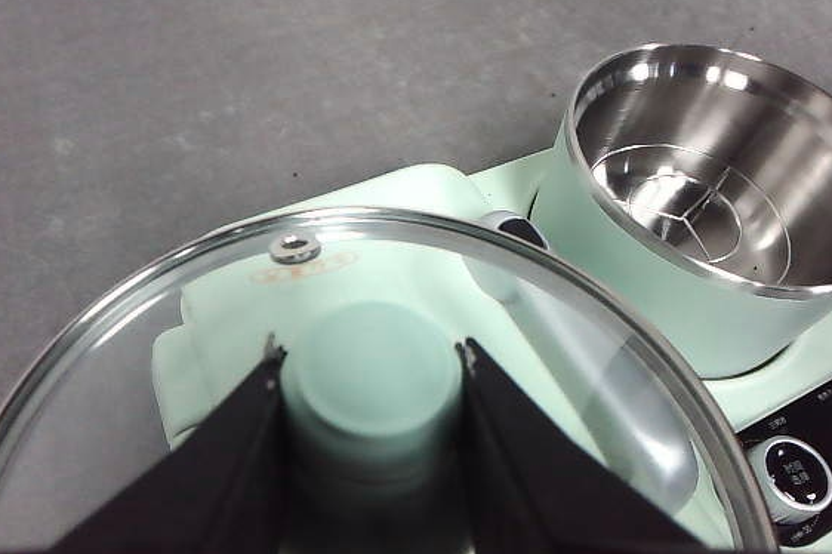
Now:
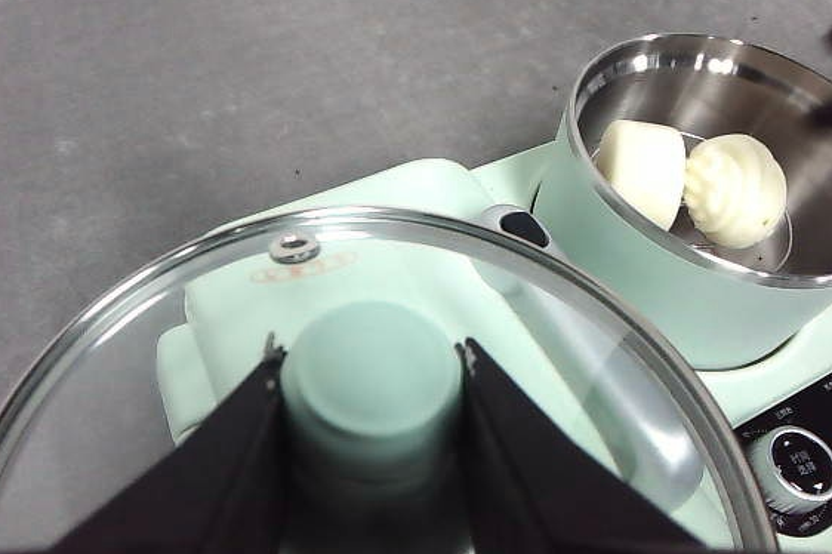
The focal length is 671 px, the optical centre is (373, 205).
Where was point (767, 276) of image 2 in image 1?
[762, 286]
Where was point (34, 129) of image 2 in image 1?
[32, 128]
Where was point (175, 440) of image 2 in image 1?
[170, 442]
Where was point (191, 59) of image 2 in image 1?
[190, 61]
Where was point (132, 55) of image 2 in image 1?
[131, 55]
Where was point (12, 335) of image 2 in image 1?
[7, 335]
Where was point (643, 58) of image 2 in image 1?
[642, 67]
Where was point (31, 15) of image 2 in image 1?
[30, 14]
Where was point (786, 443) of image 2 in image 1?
[780, 453]
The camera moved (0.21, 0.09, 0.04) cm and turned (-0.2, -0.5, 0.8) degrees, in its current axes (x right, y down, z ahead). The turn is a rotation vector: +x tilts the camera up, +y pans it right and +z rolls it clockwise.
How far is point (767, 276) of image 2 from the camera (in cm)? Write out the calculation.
Same point in image 1: (762, 286)
Lens distortion: small
Without the rotation = (762, 286) rotated by (0.2, 0.5, -0.8) degrees = (771, 279)
Parallax in x = 771 - 767 = 4 px, too small to triangulate
Estimated depth: about 27.4 cm
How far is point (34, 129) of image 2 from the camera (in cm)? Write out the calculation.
Same point in image 1: (32, 128)
Lens distortion: small
Without the rotation = (32, 128) rotated by (0.2, 0.5, -0.8) degrees = (38, 131)
Parallax in x = 38 - 34 = 4 px, too small to triangulate
Estimated depth: about 48.4 cm
